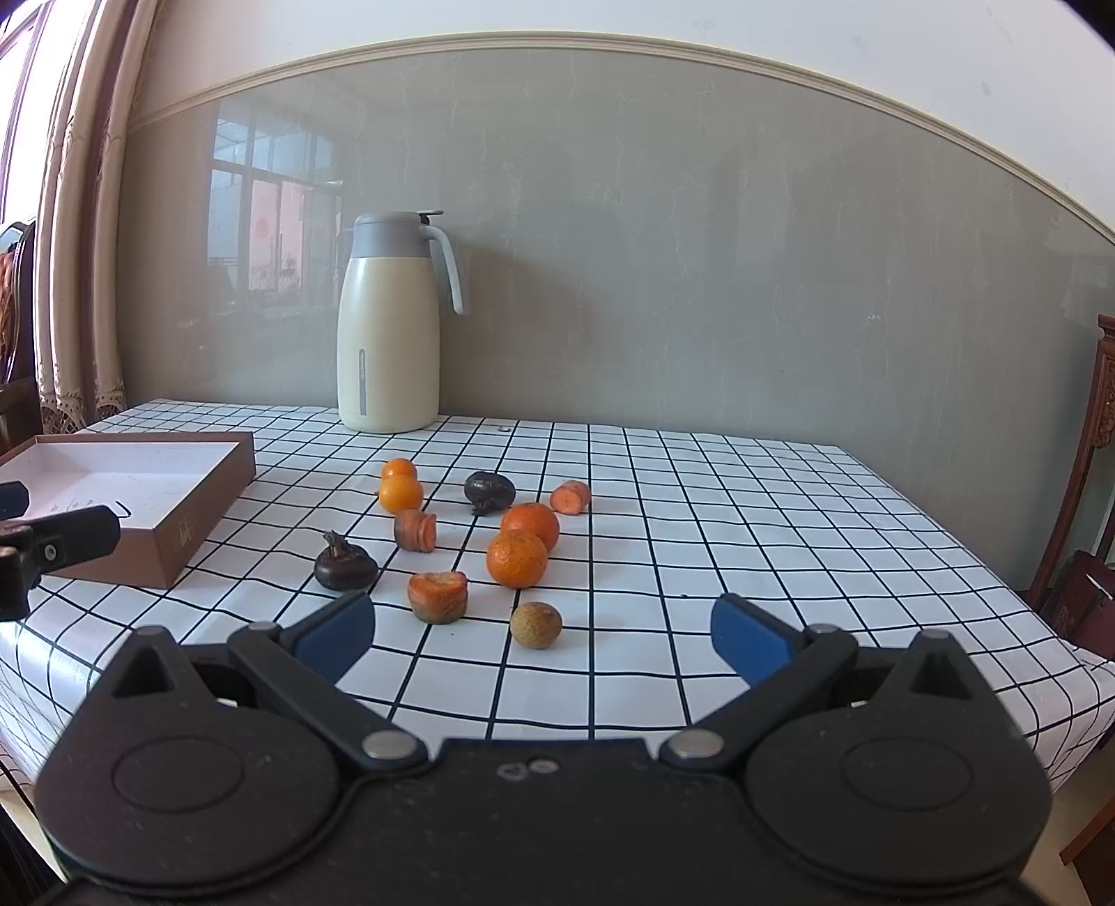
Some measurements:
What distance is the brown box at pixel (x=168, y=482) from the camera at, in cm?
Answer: 42.6 cm.
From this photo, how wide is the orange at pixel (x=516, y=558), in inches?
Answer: 1.5 in.
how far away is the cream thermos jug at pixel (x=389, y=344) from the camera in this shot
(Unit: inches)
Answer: 22.8 in.
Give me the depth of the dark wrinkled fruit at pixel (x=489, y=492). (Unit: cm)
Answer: 42.7 cm.
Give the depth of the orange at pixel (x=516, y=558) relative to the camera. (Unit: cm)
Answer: 32.3 cm.
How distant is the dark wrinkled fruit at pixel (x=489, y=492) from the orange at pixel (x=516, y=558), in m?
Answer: 0.113 m.
